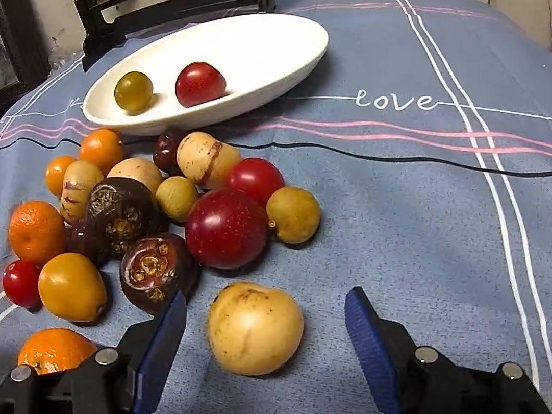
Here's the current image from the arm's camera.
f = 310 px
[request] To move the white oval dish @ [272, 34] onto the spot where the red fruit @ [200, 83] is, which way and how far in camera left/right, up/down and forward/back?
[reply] 0.056 m to the left, 0.112 m down, 0.106 m back
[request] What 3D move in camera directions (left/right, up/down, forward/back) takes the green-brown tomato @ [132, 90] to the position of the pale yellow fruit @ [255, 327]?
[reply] 0.120 m to the right, 0.153 m down, 0.153 m back
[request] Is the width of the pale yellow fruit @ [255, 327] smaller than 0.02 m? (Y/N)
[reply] N
